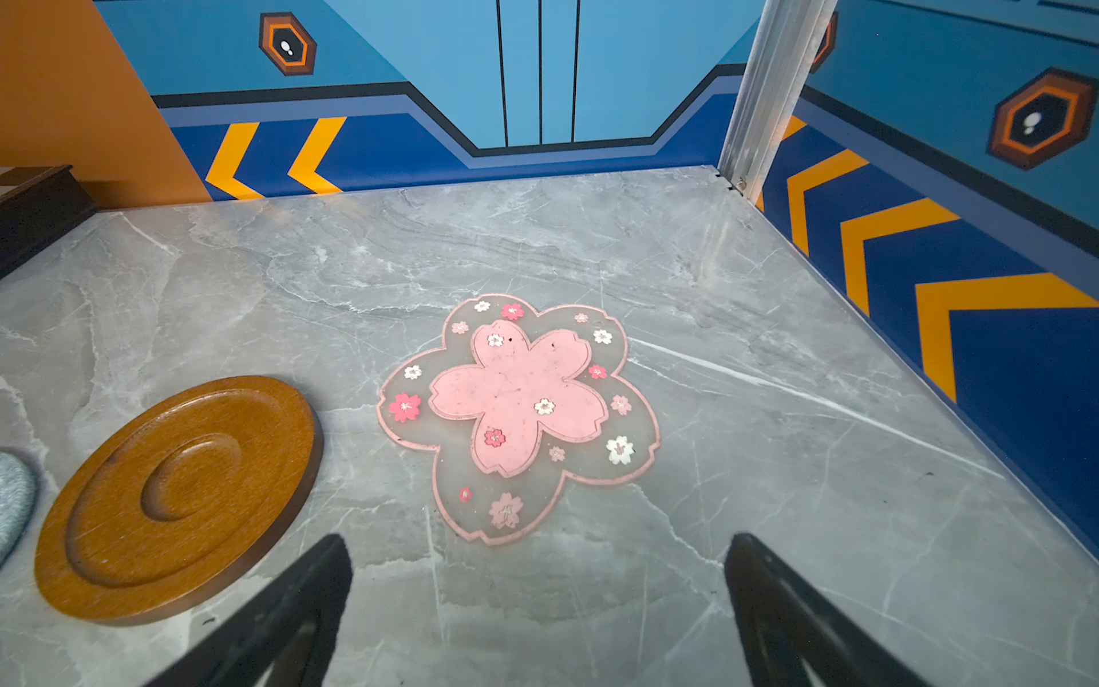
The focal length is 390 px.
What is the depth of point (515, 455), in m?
0.198
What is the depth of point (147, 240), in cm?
33.3
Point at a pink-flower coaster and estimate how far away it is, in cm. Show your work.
Pixel: (521, 404)
Edge pixels: (431, 451), (626, 350)
Apparent size = √((626 − 431)² + (451 − 350)²) = 220 px
Real size ≈ 12.8 cm
Distance = focal length × real size / apparent size = 390 × 12.8 / 220 = 22.7 cm
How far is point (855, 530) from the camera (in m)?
0.173
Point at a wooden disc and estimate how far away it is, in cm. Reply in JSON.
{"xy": [185, 497], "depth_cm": 18.6}
